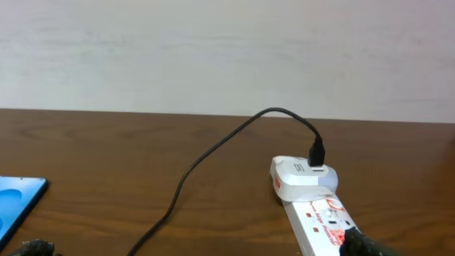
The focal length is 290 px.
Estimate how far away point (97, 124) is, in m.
0.56
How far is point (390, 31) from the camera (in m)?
0.53
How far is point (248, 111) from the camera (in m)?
0.62
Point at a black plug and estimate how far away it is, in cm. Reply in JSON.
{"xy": [317, 149], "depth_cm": 34.1}
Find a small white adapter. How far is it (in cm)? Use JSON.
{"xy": [306, 183], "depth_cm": 33.2}
